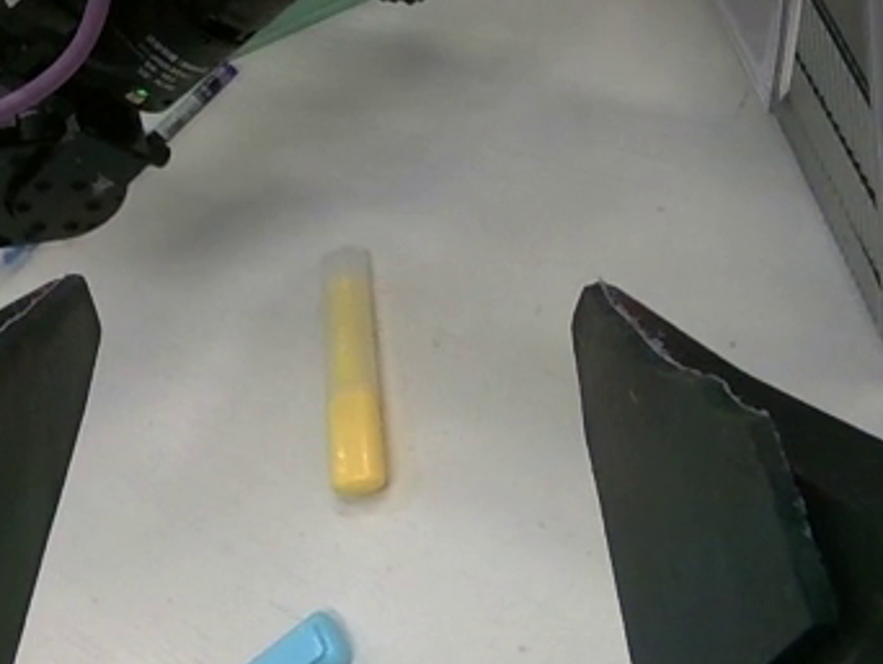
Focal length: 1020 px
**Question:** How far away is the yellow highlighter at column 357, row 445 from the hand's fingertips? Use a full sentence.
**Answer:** The distance separating the yellow highlighter at column 357, row 445 from the fingertips is 28.6 centimeters.

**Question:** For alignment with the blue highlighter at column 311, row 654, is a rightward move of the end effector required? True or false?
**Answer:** False

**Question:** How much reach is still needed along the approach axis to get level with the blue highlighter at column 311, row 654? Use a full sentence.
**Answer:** The along-axis distance from the fingertips to the blue highlighter at column 311, row 654 works out to 2.4 centimeters.

